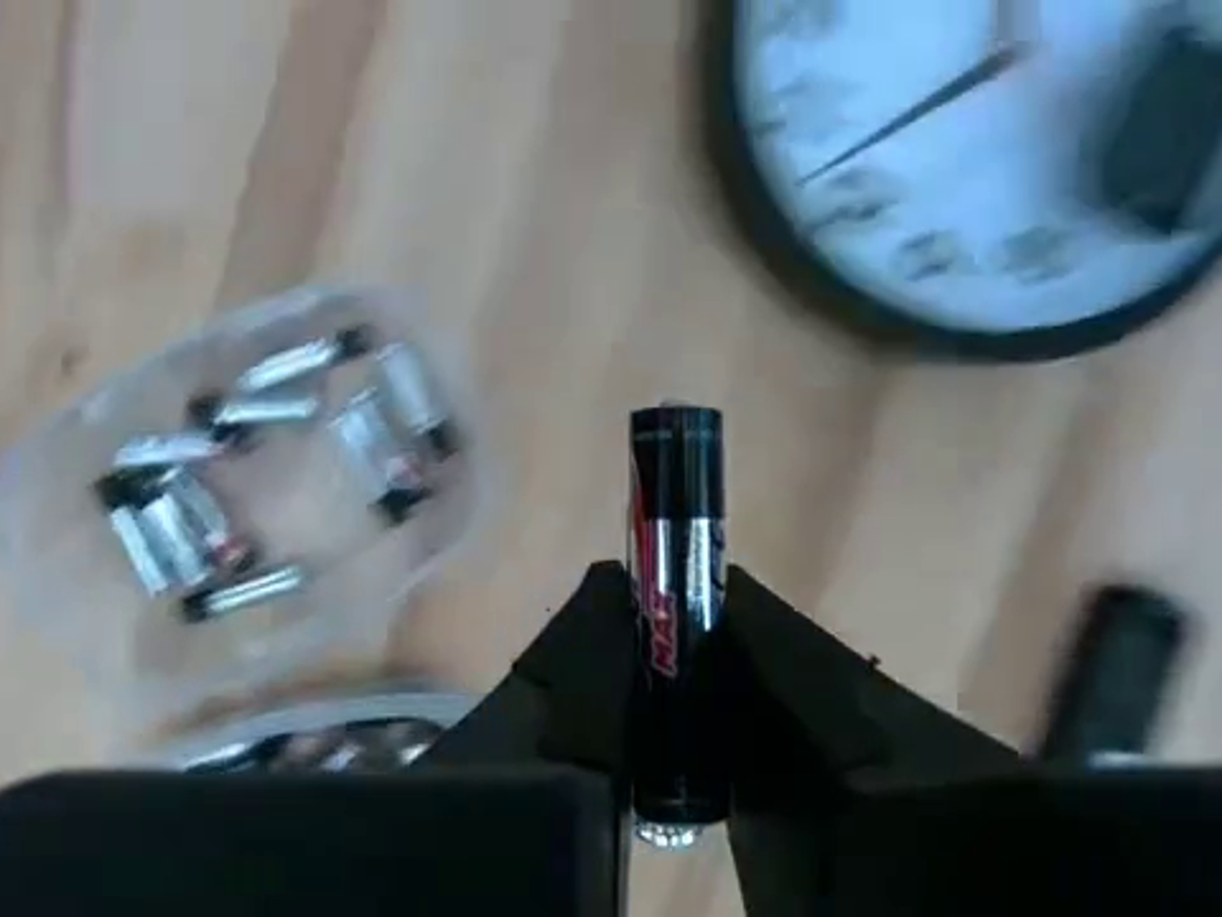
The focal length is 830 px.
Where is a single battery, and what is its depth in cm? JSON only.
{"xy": [673, 546], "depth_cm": 9.6}
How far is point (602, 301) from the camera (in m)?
0.32
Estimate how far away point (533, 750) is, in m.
0.06
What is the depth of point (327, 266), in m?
0.31
